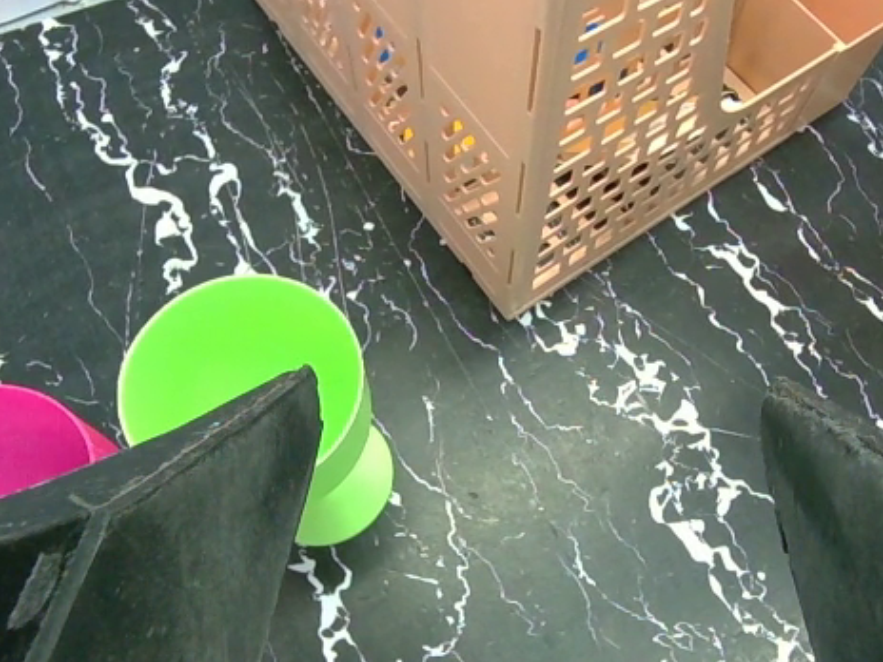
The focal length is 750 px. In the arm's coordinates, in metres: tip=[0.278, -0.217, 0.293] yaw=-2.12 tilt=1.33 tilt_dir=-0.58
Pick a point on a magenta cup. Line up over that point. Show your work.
Magenta cup: at (16, 440)
Spot straight below the gripper: (480, 564)
Offset right in the picture ≈ -0.174 m
Offset up in the picture ≈ 0.021 m
Picture right, in the arm's axes = (cos(yaw), sin(yaw)) = (cos(-2.12), sin(-2.12)) = (-0.522, -0.853)
Picture up, in the arm's axes = (-sin(yaw), cos(yaw)) = (0.853, -0.522)
Move = offset right * picture right + offset up * picture up = -0.174 * (-0.522, -0.853) + 0.021 * (0.853, -0.522) = (0.109, 0.137) m
Target = tip + move = (0.278, -0.217) + (0.109, 0.137) = (0.387, -0.080) m
Distance to move = sqrt(0.109^2 + 0.137^2) = 0.175 m
Lined up already (within 0.02 m)? 0.175 >= 0.02, so no
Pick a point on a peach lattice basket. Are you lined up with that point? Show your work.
Peach lattice basket: at (545, 21)
Spot straight below the gripper: (480, 564)
Offset right in the picture ≈ 0.003 m
Offset up in the picture ≈ 0.134 m
Picture right, in the arm's axes = (cos(yaw), sin(yaw)) = (cos(-2.12), sin(-2.12)) = (-0.522, -0.853)
Picture up, in the arm's axes = (-sin(yaw), cos(yaw)) = (0.853, -0.522)
Move = offset right * picture right + offset up * picture up = 0.003 * (-0.522, -0.853) + 0.134 * (0.853, -0.522) = (0.113, -0.073) m
Target = tip + move = (0.278, -0.217) + (0.113, -0.073) = (0.391, -0.290) m
Distance to move = sqrt(0.113^2 + (-0.073)^2) = 0.135 m
Lined up (within 0.02 m)? 0.135 >= 0.02, so no
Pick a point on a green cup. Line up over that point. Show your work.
Green cup: at (227, 335)
Spot straight below the gripper: (480, 564)
Offset right in the picture ≈ -0.106 m
Offset up in the picture ≈ 0.064 m
Picture right, in the arm's axes = (cos(yaw), sin(yaw)) = (cos(-2.12), sin(-2.12)) = (-0.522, -0.853)
Picture up, in the arm's axes = (-sin(yaw), cos(yaw)) = (0.853, -0.522)
Move = offset right * picture right + offset up * picture up = -0.106 * (-0.522, -0.853) + 0.064 * (0.853, -0.522) = (0.110, 0.057) m
Target = tip + move = (0.278, -0.217) + (0.110, 0.057) = (0.388, -0.160) m
Distance to move = sqrt(0.110^2 + 0.057^2) = 0.124 m
Lined up already (within 0.02 m)? 0.124 >= 0.02, so no
